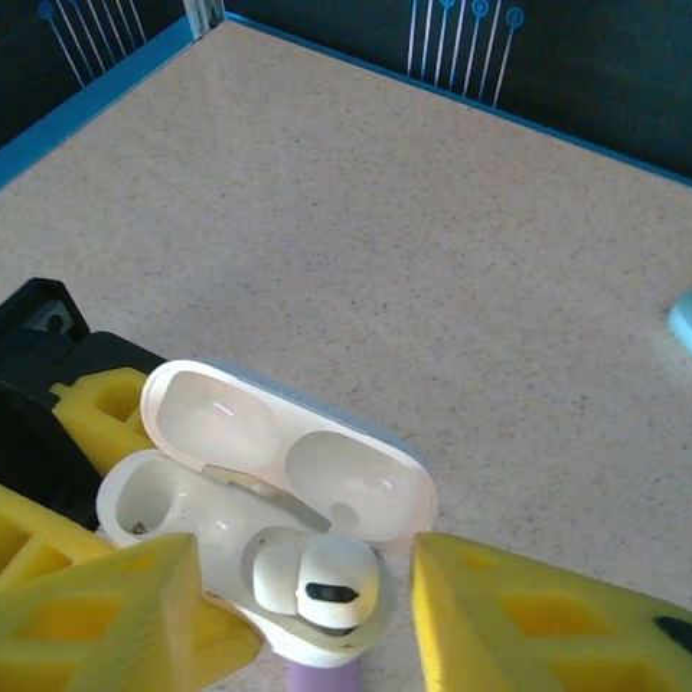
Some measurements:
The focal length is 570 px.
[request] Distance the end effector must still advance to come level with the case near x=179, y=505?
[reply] around 18 mm
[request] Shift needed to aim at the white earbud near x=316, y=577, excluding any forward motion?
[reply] 2 mm to the right; 6 mm down
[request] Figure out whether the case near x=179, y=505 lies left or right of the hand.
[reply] left
